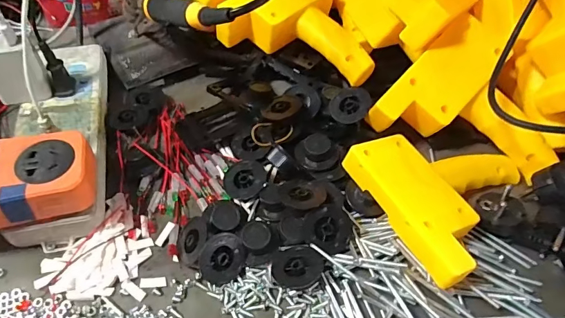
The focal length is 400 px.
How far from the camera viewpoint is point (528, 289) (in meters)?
0.314

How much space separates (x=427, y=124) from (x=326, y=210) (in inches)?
5.64

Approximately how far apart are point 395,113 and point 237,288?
0.206m

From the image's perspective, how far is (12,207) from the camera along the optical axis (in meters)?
0.268

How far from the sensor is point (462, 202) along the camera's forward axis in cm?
32.0

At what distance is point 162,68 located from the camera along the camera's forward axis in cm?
45.6

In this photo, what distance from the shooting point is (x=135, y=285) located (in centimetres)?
29.2

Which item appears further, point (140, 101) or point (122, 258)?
point (140, 101)

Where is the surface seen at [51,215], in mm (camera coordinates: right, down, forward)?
(-175, 42, 285)

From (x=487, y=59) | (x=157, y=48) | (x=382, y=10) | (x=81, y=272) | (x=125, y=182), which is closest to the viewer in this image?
(x=81, y=272)

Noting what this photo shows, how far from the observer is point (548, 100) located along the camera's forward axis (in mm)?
377

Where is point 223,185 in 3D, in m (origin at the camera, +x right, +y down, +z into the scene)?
(-0.055, 0.024, 0.354)

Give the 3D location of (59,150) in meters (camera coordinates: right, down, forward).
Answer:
(-0.172, -0.006, 0.295)

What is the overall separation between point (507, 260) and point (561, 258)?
1.54 inches

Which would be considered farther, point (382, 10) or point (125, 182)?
point (382, 10)

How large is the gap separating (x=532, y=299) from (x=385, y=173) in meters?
0.142

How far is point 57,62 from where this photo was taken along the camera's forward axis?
376 millimetres

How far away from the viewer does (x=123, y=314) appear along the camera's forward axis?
0.901 ft

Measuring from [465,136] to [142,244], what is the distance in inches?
13.08

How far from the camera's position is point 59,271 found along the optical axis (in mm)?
291

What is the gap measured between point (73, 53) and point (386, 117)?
1.137ft

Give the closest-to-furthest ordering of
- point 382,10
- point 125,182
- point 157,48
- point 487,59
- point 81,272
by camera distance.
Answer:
point 81,272 < point 125,182 < point 487,59 < point 382,10 < point 157,48

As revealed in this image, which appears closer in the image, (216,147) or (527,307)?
(527,307)
